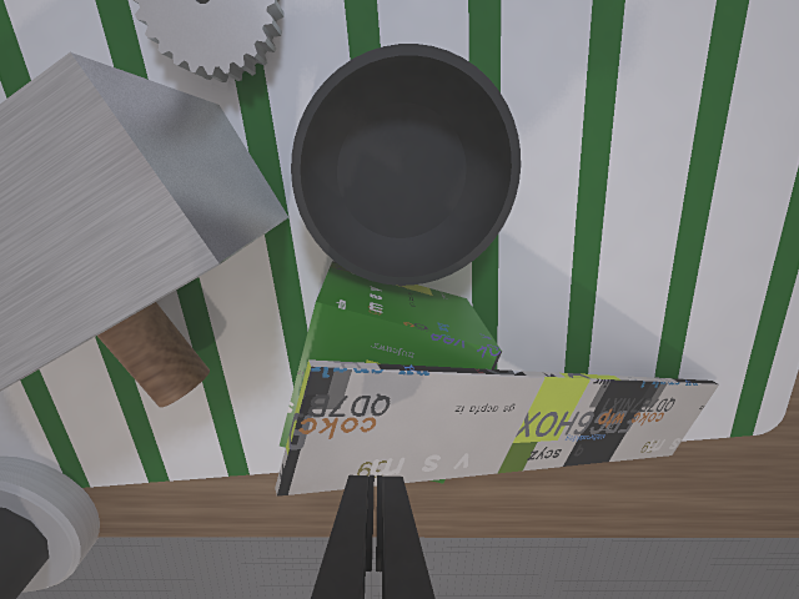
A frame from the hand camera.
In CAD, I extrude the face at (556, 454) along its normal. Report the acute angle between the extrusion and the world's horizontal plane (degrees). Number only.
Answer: 68
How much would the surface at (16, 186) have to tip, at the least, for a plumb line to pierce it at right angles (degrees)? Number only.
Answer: 0
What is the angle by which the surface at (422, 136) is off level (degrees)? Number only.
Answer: 0
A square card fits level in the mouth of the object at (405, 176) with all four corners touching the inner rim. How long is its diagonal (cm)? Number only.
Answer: 8
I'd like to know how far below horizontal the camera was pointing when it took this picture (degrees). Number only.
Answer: 70
